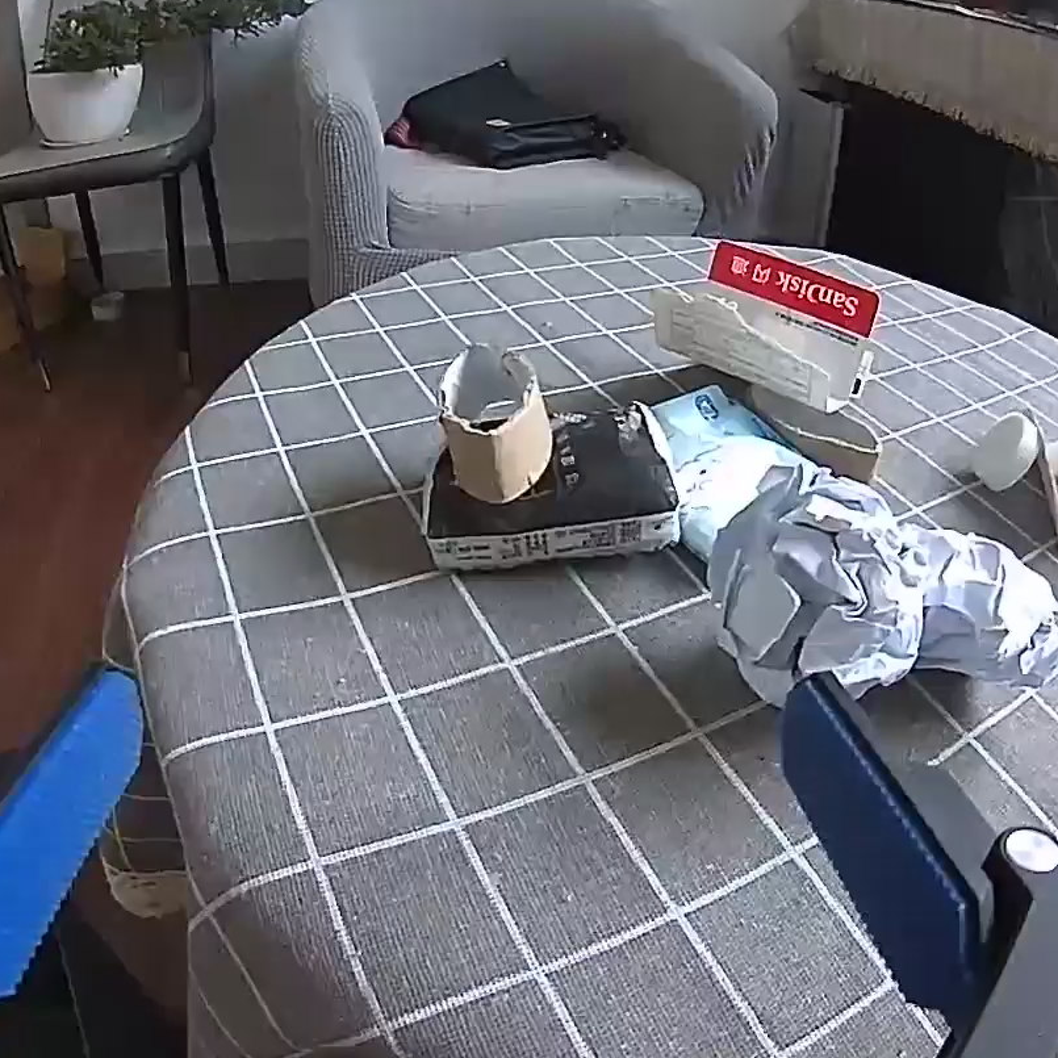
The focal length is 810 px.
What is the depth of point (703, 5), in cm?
149.5
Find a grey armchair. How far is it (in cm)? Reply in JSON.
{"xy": [544, 200], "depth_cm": 110.8}
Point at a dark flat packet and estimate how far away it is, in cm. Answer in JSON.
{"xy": [553, 504], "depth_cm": 22.4}
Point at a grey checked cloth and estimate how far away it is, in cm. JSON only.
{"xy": [527, 839], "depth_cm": 16.4}
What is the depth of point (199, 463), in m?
0.284
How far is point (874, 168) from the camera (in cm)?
140.9
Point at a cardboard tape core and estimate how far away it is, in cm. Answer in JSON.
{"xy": [494, 438], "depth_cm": 21.3}
